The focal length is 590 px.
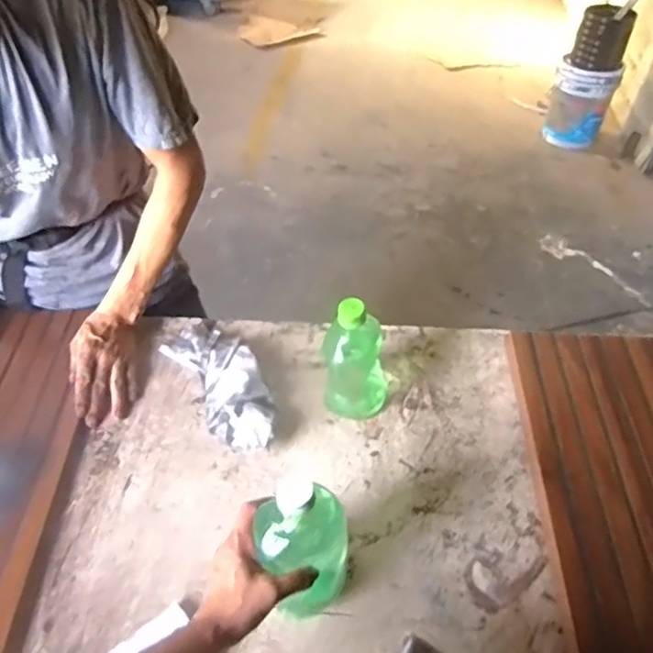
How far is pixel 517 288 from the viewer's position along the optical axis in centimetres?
224.8

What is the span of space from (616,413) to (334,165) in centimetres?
217.7

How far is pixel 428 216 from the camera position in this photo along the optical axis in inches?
99.97

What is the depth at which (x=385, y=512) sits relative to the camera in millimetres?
696

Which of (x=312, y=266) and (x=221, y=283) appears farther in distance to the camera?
(x=312, y=266)

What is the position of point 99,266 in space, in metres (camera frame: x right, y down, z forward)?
(-0.347, -0.092, 0.900)

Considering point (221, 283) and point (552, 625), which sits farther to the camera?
point (221, 283)

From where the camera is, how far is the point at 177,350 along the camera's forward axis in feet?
2.831

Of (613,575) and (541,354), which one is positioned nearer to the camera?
(613,575)

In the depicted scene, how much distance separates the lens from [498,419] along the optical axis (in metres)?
0.792

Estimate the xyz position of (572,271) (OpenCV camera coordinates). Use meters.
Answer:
(0.977, -0.217, 2.337)

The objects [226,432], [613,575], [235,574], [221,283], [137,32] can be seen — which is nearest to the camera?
[235,574]

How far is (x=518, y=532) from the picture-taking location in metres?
0.683

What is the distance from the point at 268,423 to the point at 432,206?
6.643 ft

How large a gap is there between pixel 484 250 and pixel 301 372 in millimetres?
1744

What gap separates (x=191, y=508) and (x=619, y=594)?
18.45 inches

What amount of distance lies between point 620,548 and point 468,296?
160.3cm

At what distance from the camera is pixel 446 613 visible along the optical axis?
62.0 centimetres

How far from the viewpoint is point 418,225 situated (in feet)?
8.172

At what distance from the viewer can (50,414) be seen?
782 millimetres

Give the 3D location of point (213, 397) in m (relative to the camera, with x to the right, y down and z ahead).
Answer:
(-0.153, 0.096, 0.797)

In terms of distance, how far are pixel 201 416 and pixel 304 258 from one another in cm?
179.0

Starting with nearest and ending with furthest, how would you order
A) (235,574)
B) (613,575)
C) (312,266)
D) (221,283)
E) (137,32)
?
(235,574) → (613,575) → (137,32) → (221,283) → (312,266)
